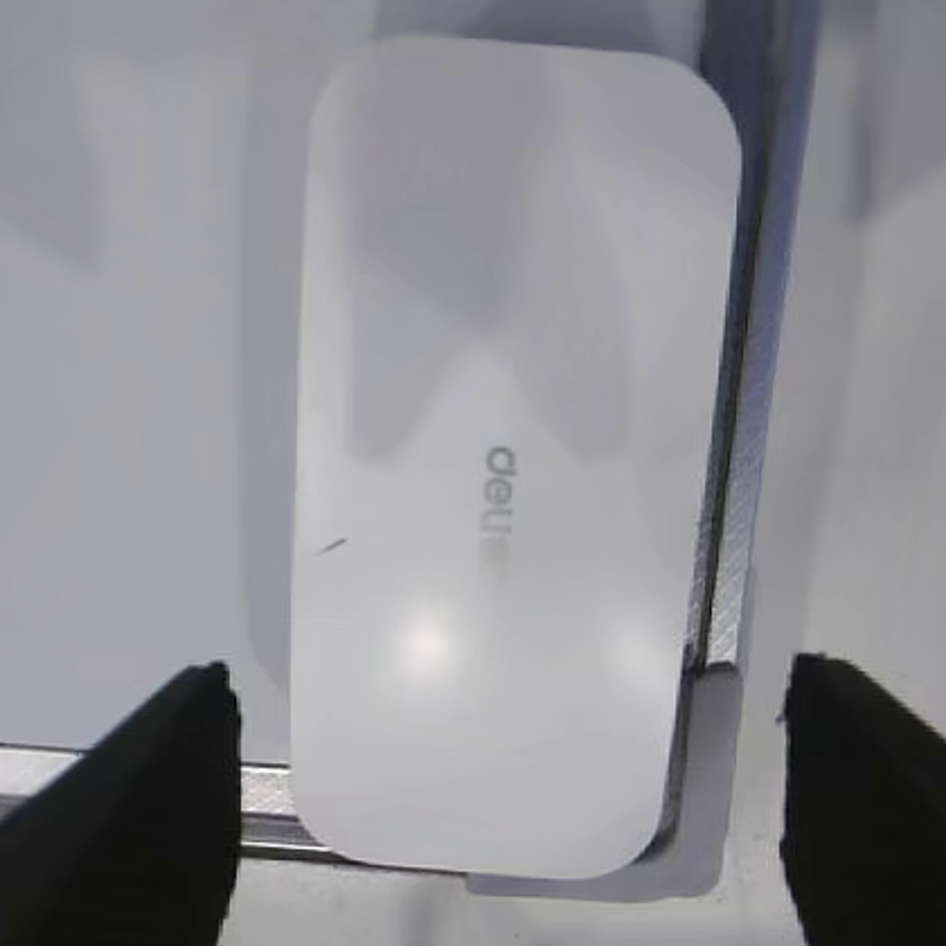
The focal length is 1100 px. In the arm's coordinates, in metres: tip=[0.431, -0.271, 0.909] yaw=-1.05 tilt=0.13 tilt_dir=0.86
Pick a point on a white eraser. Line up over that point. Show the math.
White eraser: pixel (505, 449)
Where the gripper would land: (513, 576)
Gap right in the picture: about -0.001 m
Gap up in the picture: about 0.020 m
Picture right, in the arm's axes = (cos(yaw), sin(yaw)) = (cos(-1.05), sin(-1.05)) = (0.498, -0.867)
Picture up, in the arm's axes = (-sin(yaw), cos(yaw)) = (0.867, 0.498)
Move = gap right * picture right + gap up * picture up = -0.001 * (0.498, -0.867) + 0.020 * (0.867, 0.498) = (0.017, 0.011) m
Target = tip + move = (0.431, -0.271) + (0.017, 0.011) = (0.448, -0.260) m
Distance to move = sqrt(0.017^2 + 0.011^2) = 0.02025 m
Lined up to begin with (within 0.02 m)? 0.02025 >= 0.02, so no
